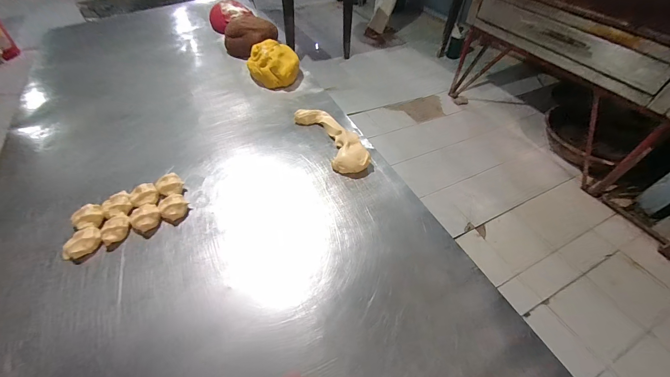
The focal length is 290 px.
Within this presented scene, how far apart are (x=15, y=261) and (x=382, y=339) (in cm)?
74.6

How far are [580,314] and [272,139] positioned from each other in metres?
1.518

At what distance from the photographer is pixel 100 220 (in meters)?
0.649

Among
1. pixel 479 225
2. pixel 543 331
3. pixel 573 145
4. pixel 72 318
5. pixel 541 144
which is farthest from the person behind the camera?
pixel 541 144

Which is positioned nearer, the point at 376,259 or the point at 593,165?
the point at 376,259

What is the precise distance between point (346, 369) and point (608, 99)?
6.728ft

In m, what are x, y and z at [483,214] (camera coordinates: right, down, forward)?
(0.853, 0.152, 1.644)

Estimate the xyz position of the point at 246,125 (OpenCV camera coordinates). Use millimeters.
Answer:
(-276, -196, 890)

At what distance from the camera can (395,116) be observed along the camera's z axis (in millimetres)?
2225

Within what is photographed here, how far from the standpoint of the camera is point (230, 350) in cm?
49.9

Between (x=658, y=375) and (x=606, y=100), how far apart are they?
1.353 m

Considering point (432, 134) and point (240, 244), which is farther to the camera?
point (432, 134)

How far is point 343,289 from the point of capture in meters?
0.562

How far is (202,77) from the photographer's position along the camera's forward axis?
1.081 metres

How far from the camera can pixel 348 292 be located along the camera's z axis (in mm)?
558

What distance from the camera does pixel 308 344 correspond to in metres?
0.505

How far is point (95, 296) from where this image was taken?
551 millimetres

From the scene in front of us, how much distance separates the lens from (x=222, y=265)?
0.596 metres

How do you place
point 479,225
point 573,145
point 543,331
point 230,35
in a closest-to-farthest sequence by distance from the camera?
point 230,35 → point 543,331 → point 479,225 → point 573,145

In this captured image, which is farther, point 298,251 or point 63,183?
point 63,183

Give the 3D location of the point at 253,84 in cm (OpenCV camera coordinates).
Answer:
(-29.2, -37.2, 102.7)

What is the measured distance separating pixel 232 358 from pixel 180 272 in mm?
208

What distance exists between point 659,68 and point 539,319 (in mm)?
1314
